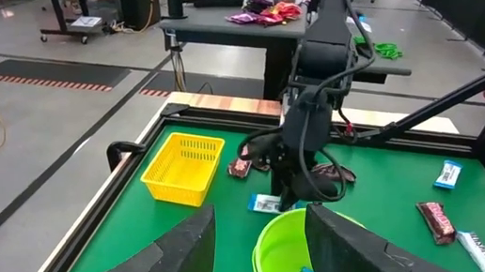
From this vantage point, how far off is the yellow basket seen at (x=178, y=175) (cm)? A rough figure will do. The depth is 61 cm.
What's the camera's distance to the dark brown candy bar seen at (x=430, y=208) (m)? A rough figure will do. It's about 0.52 m away.
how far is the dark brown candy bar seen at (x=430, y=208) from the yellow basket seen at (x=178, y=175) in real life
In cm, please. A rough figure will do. Close to 46 cm.
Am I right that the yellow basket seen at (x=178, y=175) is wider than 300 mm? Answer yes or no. no
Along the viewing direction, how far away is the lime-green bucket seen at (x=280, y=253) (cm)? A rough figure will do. Roughly 41 cm from the viewpoint.
